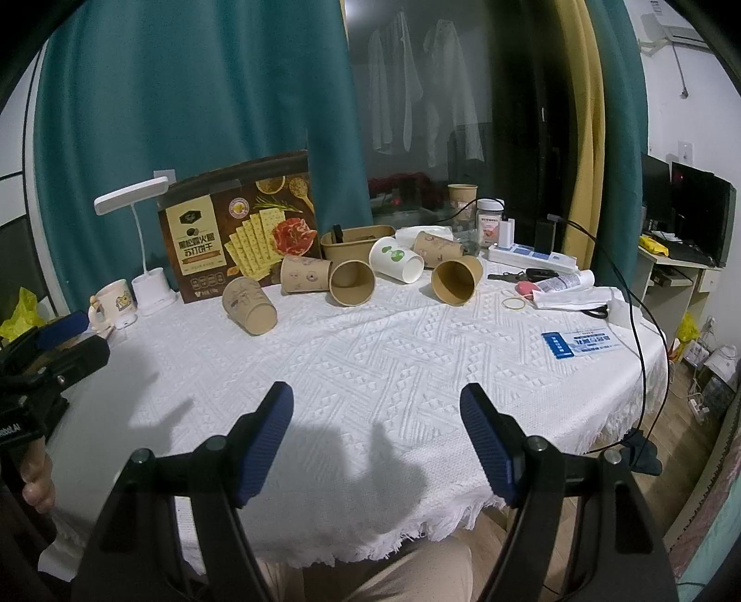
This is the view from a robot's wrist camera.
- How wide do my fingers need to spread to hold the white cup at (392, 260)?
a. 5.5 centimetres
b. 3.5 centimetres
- a.
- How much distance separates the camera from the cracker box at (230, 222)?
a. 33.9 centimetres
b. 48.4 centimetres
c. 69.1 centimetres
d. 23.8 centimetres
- b.
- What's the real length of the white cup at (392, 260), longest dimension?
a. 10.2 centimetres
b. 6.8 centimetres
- a.
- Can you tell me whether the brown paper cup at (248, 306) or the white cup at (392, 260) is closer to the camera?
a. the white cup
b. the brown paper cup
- b.
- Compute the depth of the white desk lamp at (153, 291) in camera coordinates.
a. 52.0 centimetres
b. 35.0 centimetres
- a.
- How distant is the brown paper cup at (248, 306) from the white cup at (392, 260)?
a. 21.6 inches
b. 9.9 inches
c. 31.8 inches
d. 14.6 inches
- b.
